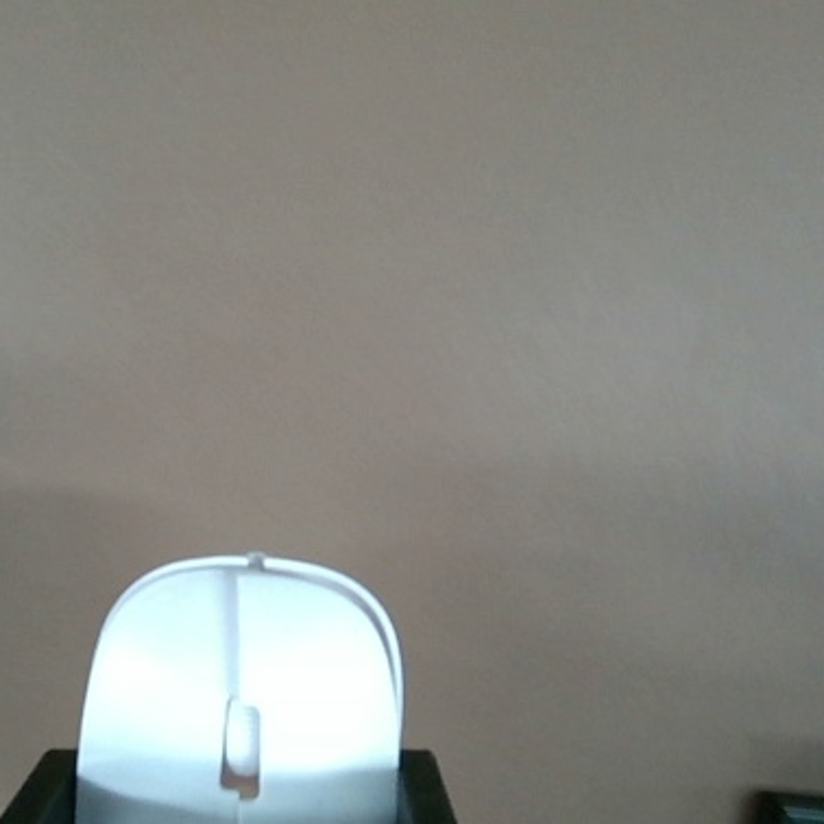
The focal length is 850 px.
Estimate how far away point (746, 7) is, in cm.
25.8
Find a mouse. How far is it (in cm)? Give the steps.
Pixel: (236, 766)
Opposite edges: (76, 781), (394, 791)
Apparent size = √((394 − 76)² + (791 − 781)²) = 318 px
Real size ≈ 5.3 cm
Distance = focal length × real size ÷ apparent size = 850 × 5.3 ÷ 318 = 14.2 cm
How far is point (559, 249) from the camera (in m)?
0.268
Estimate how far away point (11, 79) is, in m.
0.259
